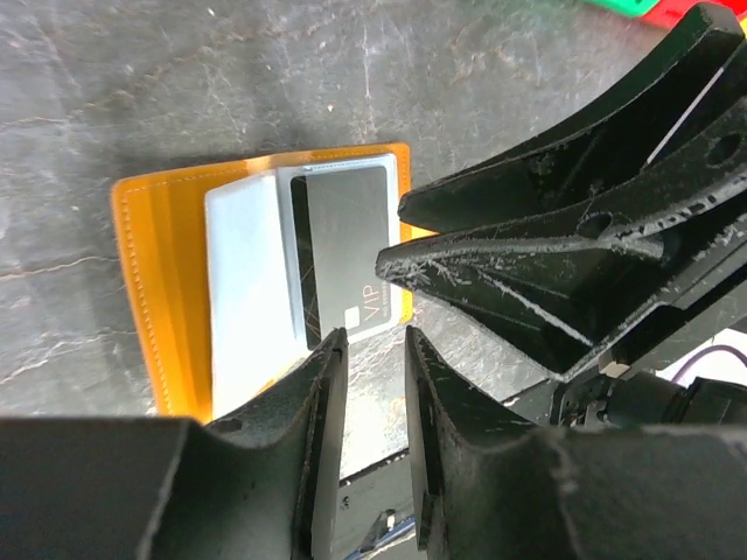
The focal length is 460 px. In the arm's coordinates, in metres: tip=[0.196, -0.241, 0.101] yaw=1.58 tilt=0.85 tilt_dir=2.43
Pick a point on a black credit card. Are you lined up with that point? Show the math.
Black credit card: pixel (341, 216)
Going straight down, the gripper lands at: (273, 288)
Gap right in the picture ≈ 0.035 m
Gap up in the picture ≈ 0.031 m
Picture right, in the arm's axes = (cos(yaw), sin(yaw)) = (cos(1.58), sin(1.58)) = (-0.009, 1.000)
Picture up, in the arm's axes = (-sin(yaw), cos(yaw)) = (-1.000, -0.009)
Move = gap right × picture right + gap up × picture up = 0.035 × (-0.009, 1.000) + 0.031 × (-1.000, -0.009) = (-0.031, 0.035) m
Goal = tip + move = (0.196, -0.241) + (-0.031, 0.035) = (0.165, -0.206) m
Distance to move = √((-0.031)² + 0.035²) = 0.047 m
Lined up (within 0.02 m)? 0.047 ≥ 0.02, so no
